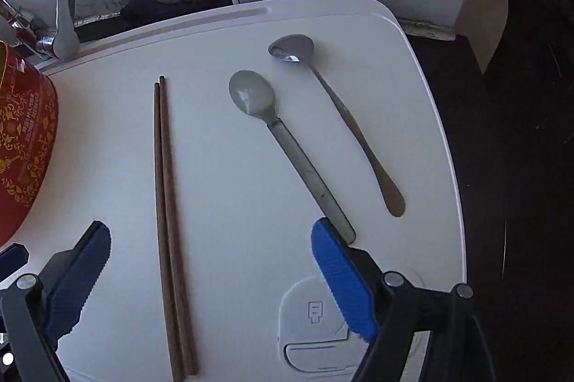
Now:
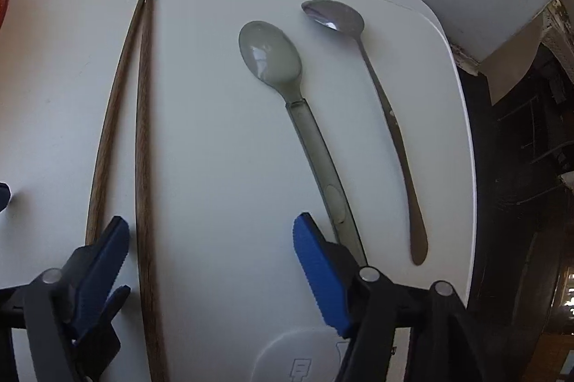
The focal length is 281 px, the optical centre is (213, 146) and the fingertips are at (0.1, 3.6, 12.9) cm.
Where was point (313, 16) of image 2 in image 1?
[277, 54]
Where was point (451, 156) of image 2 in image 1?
[414, 124]
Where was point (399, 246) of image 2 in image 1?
[375, 205]
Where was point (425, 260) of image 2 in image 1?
[404, 213]
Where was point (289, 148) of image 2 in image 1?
[275, 156]
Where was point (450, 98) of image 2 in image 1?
[407, 77]
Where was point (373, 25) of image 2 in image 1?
[328, 42]
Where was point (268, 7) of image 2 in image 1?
[245, 56]
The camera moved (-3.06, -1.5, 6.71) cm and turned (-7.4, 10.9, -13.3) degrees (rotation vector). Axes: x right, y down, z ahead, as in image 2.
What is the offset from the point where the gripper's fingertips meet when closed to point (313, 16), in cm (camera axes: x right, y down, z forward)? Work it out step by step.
Same point in image 1: (277, 54)
Lens distortion: too large to triangulate
Estimated depth ~ 15.4 cm
Right of the camera ~ 6.2 cm
Down from the camera ~ -8.2 cm
From the fingertips = (right, down, depth) - fingertips = (6.2, -8.2, 15.4) - (0.1, 3.6, 12.9) = (6.1, -11.8, 2.5) cm
Is that point where the fingertips would close? no
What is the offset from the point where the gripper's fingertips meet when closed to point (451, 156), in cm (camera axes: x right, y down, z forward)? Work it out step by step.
Same point in image 1: (414, 124)
Lens distortion: too large to triangulate
Estimated depth ~ 13.1 cm
Right of the camera ~ 15.3 cm
Down from the camera ~ 0.6 cm
From the fingertips = (right, down, depth) - fingertips = (15.3, 0.6, 13.1) - (0.1, 3.6, 12.9) = (15.2, -3.0, 0.2) cm
Is that point where the fingertips would close? no
